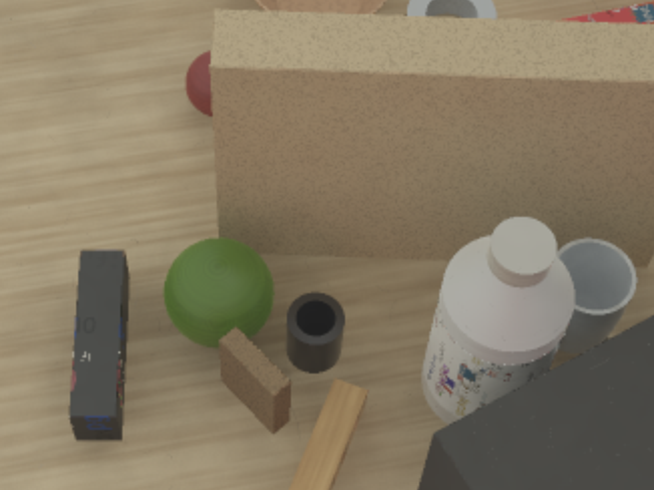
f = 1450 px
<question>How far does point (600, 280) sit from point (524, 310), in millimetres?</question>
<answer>139</answer>
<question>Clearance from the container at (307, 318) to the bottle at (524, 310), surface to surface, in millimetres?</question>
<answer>45</answer>
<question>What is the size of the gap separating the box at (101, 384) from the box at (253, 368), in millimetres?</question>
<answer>52</answer>
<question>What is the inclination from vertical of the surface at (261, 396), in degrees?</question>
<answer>1</answer>
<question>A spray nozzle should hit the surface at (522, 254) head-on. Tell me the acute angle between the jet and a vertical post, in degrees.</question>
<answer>0</answer>
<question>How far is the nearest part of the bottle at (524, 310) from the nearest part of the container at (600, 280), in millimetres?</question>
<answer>11</answer>
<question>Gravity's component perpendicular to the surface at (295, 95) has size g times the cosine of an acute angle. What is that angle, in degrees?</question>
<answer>90</answer>
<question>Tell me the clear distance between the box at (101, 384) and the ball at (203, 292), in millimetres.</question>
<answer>22</answer>
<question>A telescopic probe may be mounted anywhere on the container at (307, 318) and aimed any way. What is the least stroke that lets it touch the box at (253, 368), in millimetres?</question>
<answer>24</answer>
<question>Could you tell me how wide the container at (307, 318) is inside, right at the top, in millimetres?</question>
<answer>21</answer>
